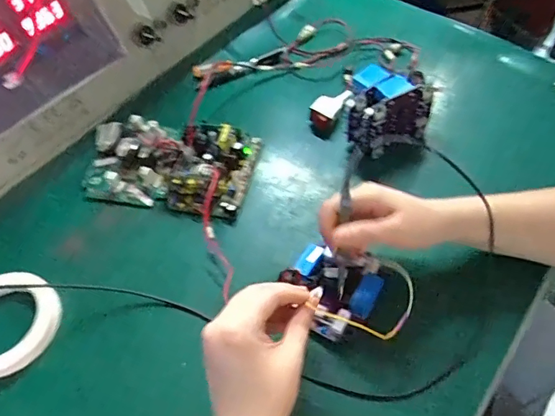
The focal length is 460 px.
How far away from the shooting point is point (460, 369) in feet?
1.353

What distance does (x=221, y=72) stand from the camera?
657 millimetres

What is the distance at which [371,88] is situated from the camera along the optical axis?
52.8cm

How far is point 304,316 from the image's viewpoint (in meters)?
0.371

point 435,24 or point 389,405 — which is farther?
point 435,24

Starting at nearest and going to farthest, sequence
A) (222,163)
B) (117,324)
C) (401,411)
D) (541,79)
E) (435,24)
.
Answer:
(401,411)
(117,324)
(222,163)
(541,79)
(435,24)

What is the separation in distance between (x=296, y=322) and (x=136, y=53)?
42.8 cm

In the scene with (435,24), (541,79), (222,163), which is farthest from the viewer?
(435,24)

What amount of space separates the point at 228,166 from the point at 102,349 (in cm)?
24.3

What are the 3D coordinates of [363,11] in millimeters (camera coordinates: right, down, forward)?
(153, -350, 816)

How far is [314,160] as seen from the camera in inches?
22.98

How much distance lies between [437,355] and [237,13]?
54.1 cm

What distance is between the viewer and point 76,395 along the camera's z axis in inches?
18.29

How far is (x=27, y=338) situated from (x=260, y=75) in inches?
17.07

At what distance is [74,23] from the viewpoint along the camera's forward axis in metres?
0.559

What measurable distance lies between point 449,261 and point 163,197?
33.3cm

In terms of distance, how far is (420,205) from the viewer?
1.362ft

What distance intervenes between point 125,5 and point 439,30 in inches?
18.44

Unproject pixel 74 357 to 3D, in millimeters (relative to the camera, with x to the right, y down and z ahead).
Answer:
(-201, 149, 477)

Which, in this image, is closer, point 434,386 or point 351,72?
point 434,386

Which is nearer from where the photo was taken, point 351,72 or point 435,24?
point 351,72

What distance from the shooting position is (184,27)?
64.7 centimetres

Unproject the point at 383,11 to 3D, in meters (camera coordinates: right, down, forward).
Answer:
(0.184, -0.343, 0.797)
